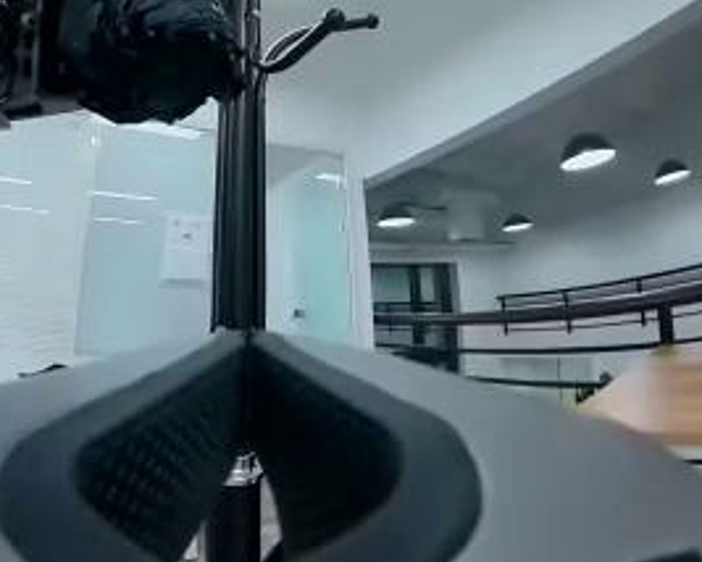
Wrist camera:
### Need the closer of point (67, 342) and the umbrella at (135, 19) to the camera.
Should be the umbrella at (135, 19).

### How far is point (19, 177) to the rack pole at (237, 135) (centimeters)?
Around 282 cm, point to point.

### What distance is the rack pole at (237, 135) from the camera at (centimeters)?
It's 37 cm away.

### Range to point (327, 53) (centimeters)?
336 cm from the camera.

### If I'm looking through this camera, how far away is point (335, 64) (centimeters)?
It's about 349 cm away.

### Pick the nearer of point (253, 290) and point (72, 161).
I'd say point (253, 290).

